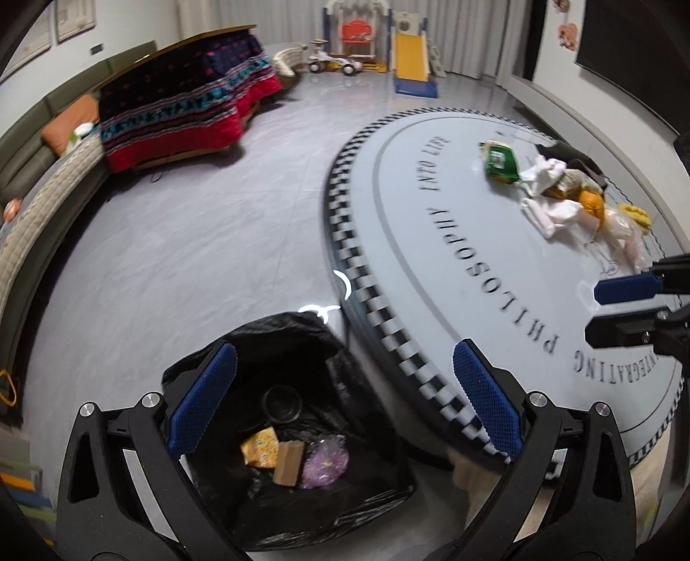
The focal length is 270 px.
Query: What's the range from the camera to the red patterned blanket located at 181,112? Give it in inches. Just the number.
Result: 35.3
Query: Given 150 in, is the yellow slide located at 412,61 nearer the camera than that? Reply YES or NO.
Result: YES
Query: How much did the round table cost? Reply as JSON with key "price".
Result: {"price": "can't tell from the photo"}
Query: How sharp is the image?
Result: Somewhat soft and blurry
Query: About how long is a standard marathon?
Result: A standard marathon is about 42.2 kilometres long.
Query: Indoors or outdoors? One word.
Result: Indoors
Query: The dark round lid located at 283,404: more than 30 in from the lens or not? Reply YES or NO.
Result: NO
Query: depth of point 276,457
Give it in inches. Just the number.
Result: 17.7
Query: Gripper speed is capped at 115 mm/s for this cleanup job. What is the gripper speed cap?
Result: The gripper speed is capped at 115 mm/s.
